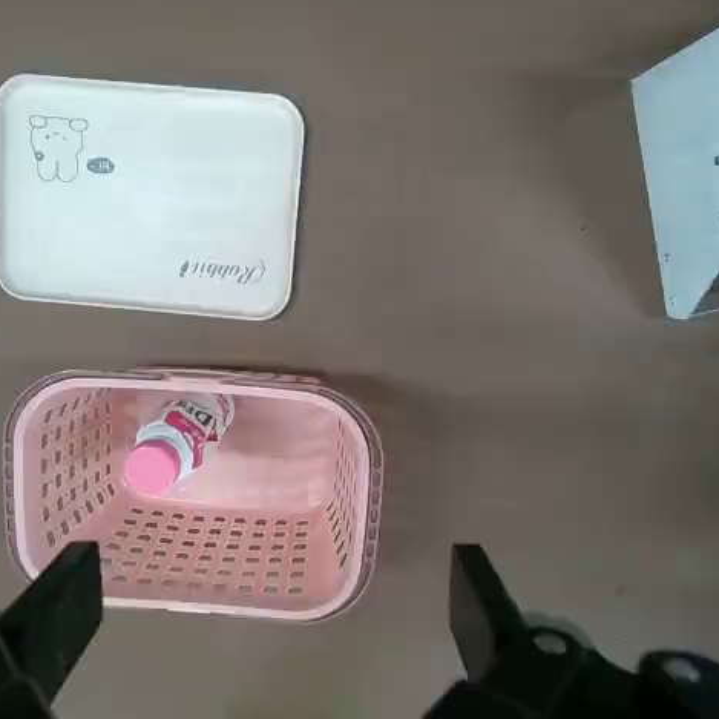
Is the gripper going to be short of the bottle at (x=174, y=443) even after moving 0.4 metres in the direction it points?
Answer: No.
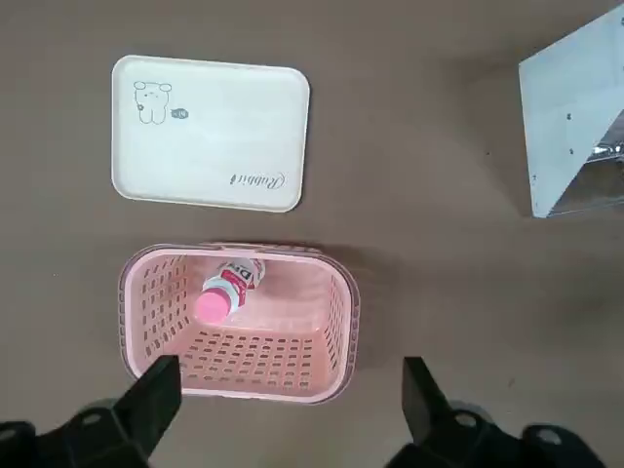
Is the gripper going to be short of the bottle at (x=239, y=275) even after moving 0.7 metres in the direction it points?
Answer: No.
